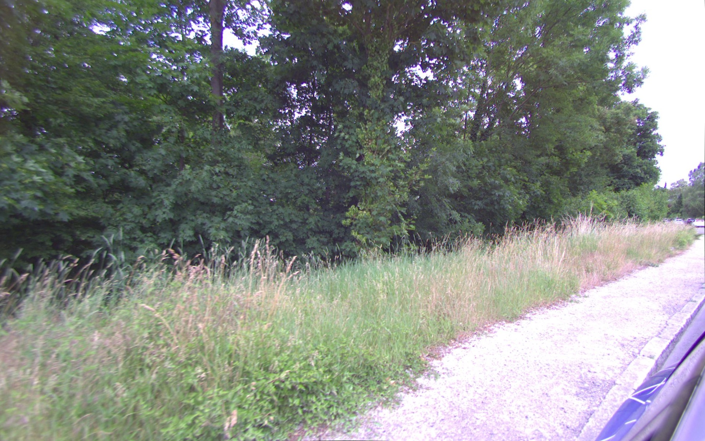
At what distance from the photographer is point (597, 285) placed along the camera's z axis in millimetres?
6967

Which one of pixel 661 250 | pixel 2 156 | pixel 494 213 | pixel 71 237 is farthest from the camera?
pixel 494 213

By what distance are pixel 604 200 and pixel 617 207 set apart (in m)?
0.82

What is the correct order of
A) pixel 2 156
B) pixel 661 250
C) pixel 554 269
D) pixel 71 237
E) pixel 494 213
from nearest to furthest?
pixel 2 156
pixel 554 269
pixel 71 237
pixel 661 250
pixel 494 213

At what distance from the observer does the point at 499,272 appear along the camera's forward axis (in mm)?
5691

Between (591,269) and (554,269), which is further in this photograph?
(591,269)

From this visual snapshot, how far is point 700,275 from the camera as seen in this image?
827 centimetres

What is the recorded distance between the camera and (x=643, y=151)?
100ft

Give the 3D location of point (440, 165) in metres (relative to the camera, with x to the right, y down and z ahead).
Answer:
(2.63, -1.38, 10.35)

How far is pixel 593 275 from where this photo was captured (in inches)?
298

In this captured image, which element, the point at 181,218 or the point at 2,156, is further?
the point at 181,218

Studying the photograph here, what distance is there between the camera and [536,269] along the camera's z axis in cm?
600

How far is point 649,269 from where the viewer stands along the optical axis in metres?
9.16

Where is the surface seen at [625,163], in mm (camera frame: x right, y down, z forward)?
(21394, -3905, 28043)

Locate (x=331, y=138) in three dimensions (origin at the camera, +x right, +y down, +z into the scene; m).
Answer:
(-0.45, -2.01, 9.82)

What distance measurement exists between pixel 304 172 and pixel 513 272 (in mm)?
6285

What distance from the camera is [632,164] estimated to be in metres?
28.0

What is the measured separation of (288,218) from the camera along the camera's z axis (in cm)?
978

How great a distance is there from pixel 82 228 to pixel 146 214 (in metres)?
1.14

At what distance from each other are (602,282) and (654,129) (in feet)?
99.7

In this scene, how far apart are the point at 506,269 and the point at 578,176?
2150 centimetres

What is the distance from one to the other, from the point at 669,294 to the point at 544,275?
2420 millimetres

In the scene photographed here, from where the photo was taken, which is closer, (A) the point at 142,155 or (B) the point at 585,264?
(B) the point at 585,264
